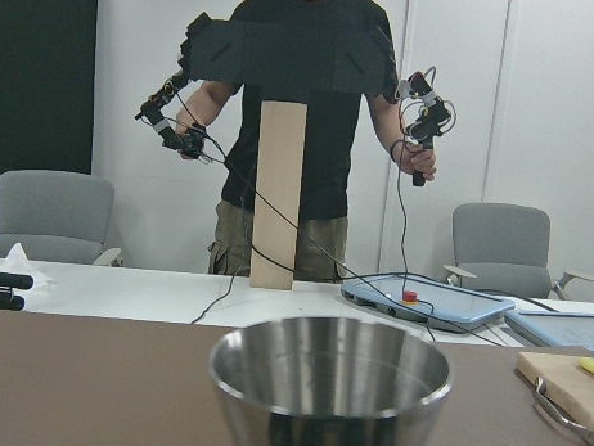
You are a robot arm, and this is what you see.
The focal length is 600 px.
Prompt: what depth is the spot at (156, 327) at
Response: 66 centimeters.

Prompt: How much farther into the scene does the spot at (270, 143) lie than the spot at (498, 373)?
Response: 64 centimeters.

Prompt: What is the depth value of the spot at (487, 180)?
Response: 262 centimeters.

Prompt: distance camera the spot at (61, 199)
Response: 221 centimeters.

Prompt: is the spot at (550, 188) more distant from the lens than the spot at (40, 440)
Return a boolean.
Response: True

Prompt: Now find how far the spot at (270, 143) is from the spot at (550, 188).
Response: 183 centimeters.

